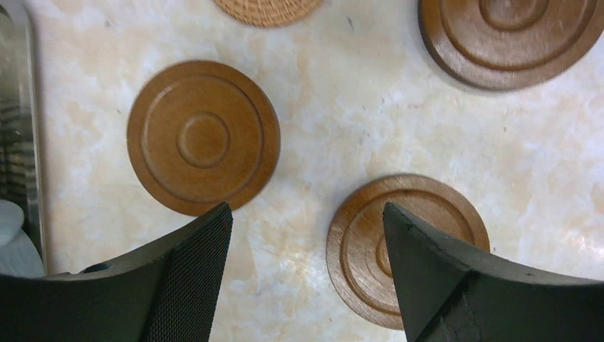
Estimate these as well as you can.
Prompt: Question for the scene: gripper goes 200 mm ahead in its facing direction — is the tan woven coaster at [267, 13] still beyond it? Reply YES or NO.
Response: NO

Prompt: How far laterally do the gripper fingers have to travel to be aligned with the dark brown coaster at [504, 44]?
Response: Right 123 mm

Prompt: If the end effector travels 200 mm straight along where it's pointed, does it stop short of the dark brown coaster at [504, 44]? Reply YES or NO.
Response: NO

